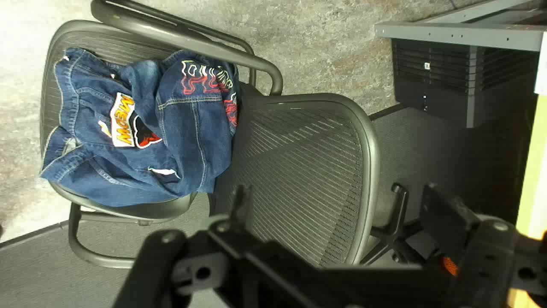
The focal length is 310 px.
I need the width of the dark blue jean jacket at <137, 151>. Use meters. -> I'd estimate 0.42 m.
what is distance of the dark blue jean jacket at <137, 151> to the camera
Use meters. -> The depth is 0.73 m.
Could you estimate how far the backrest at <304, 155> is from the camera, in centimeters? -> Depth: 59 cm.
